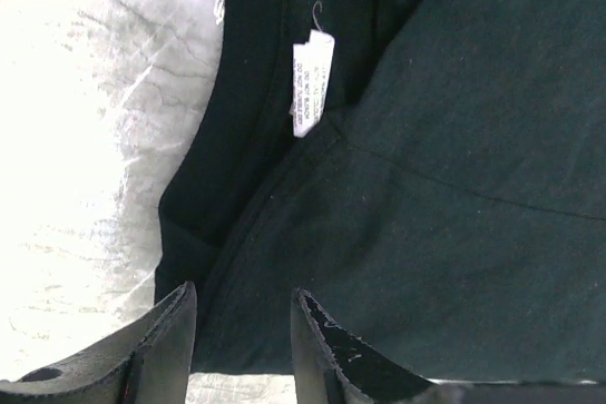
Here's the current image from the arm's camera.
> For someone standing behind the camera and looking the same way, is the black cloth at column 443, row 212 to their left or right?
right
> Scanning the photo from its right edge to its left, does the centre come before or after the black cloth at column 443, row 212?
after
